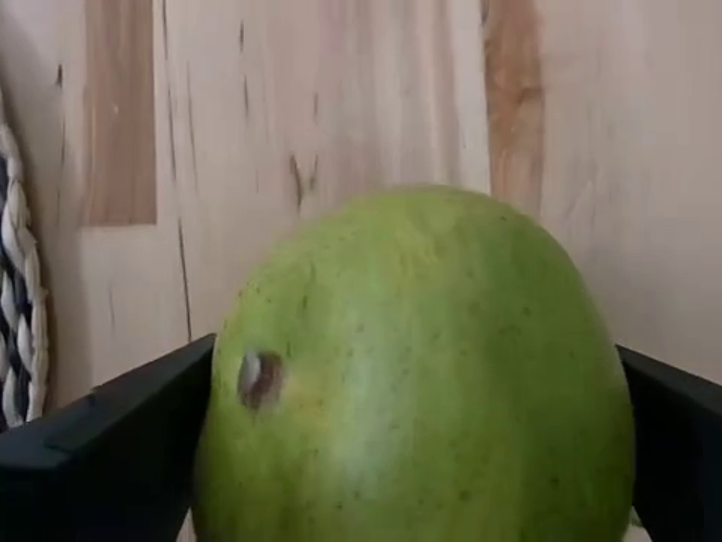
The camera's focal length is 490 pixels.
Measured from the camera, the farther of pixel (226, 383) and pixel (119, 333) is pixel (119, 333).
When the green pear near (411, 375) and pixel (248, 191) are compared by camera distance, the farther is pixel (248, 191).
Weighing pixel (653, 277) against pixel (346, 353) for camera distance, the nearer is pixel (346, 353).
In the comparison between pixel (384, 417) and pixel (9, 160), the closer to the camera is pixel (384, 417).
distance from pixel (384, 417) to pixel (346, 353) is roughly 1 cm
